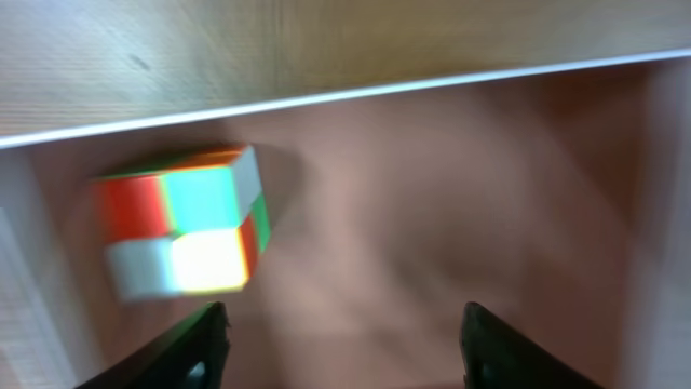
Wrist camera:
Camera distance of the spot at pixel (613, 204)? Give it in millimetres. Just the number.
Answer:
193
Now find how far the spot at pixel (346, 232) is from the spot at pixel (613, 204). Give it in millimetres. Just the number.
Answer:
150
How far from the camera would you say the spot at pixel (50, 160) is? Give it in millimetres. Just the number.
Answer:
172
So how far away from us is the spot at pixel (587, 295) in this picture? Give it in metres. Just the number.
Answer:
0.211
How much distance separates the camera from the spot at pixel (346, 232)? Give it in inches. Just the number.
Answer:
7.5
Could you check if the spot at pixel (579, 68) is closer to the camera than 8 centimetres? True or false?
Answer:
False.
